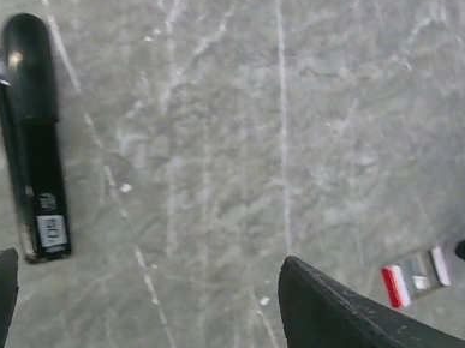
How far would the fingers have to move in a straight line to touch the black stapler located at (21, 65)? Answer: About 168 millimeters
